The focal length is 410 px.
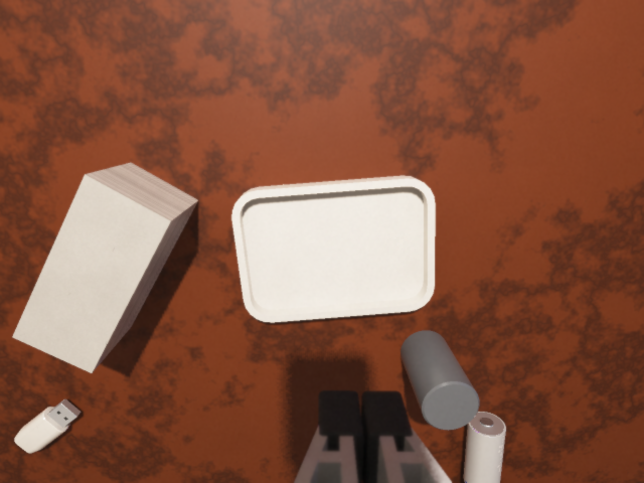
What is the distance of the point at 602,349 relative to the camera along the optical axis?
0.24 meters

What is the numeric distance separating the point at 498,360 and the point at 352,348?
87 mm

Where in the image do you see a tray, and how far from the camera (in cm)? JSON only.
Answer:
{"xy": [335, 248], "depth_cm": 21.4}

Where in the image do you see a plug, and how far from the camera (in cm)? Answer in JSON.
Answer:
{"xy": [46, 427], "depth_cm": 23.3}

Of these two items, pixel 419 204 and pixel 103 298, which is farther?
pixel 419 204

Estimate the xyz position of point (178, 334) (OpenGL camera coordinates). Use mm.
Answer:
(-81, -52, -230)

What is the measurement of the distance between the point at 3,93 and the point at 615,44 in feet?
0.94

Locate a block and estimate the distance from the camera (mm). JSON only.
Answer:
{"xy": [104, 264], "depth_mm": 171}

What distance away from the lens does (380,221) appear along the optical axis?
211 millimetres

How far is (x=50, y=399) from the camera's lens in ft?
0.79

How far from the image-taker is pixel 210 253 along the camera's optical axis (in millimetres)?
216

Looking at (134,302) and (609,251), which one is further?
(609,251)

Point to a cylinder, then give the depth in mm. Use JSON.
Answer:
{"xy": [439, 381], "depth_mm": 190}

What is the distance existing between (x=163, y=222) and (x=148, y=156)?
5.3cm

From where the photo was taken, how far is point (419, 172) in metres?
0.21

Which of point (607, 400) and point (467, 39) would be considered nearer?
point (467, 39)

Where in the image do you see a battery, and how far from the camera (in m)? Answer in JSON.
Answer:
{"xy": [484, 449], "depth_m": 0.235}

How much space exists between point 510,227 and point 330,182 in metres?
0.10

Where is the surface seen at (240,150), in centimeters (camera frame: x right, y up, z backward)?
(-4.0, 4.5, -20.1)

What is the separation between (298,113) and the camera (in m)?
0.20

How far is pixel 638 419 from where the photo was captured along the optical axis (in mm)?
256

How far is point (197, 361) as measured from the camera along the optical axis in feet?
0.77
